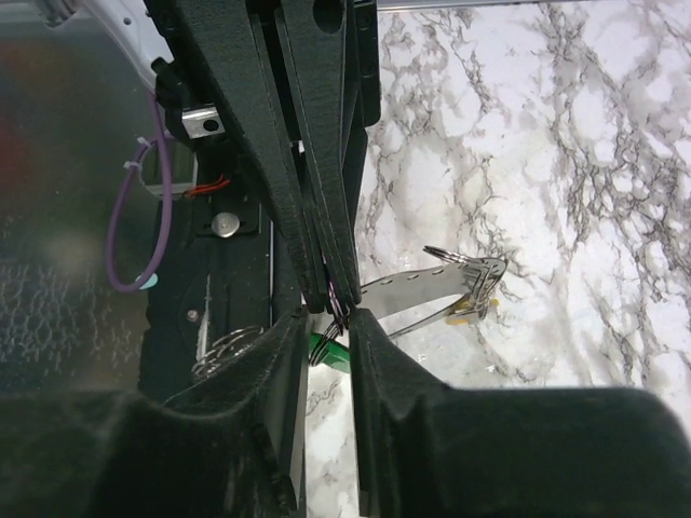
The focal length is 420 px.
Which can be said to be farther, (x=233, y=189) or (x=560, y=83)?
(x=560, y=83)

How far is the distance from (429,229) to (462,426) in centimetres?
42.8

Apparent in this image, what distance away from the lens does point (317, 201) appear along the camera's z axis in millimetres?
119

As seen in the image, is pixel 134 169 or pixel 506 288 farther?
pixel 134 169

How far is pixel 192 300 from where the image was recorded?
1.390ft

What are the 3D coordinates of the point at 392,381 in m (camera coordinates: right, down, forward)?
(0.008, 0.023, 0.081)

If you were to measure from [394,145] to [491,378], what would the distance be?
275mm

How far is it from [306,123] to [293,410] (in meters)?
0.07

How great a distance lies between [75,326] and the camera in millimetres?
417

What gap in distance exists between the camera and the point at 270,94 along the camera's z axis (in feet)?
0.37

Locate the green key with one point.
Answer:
(338,357)

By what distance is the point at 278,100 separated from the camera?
0.12 metres

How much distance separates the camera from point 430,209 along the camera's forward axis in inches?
18.06

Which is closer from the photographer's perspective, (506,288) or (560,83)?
(506,288)

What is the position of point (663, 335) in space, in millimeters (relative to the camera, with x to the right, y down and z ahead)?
(303, 70, 402)

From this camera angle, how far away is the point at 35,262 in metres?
0.44

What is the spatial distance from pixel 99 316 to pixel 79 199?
147mm

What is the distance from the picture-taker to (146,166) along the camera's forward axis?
486 mm
